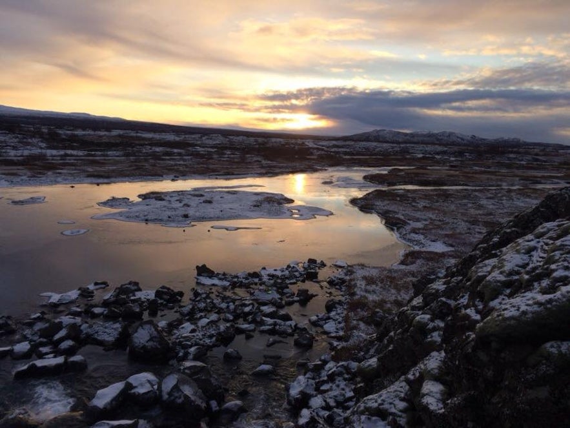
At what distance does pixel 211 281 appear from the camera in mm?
19625

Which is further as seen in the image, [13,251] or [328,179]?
[328,179]

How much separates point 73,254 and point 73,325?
10995 millimetres

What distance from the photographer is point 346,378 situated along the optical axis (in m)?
11.6

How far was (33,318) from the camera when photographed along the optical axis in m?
15.1

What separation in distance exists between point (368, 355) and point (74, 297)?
12.6 meters

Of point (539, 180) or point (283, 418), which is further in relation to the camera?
point (539, 180)

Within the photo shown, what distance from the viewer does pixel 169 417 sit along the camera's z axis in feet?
33.1

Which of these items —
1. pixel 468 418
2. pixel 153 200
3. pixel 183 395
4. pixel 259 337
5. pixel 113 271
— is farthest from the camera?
pixel 153 200

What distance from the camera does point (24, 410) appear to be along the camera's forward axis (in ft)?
32.6

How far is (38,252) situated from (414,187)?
5305 cm

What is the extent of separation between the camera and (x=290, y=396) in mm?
11039

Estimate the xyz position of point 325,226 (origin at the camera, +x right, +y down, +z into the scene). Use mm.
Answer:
(3478, 1049, 33719)

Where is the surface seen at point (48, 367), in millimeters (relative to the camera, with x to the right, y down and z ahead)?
(-7041, 4578, 11750)

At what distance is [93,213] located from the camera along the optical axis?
3528 centimetres

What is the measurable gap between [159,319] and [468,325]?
11.8m

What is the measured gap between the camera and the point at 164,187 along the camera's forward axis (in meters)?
53.8

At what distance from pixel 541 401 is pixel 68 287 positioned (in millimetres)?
18755

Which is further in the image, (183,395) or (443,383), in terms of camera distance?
(183,395)

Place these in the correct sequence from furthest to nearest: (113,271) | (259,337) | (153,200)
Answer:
(153,200)
(113,271)
(259,337)

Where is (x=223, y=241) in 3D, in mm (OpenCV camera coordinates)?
(-4364, 1909, 27766)

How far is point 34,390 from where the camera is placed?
11.0 metres

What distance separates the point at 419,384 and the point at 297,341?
21.3 feet
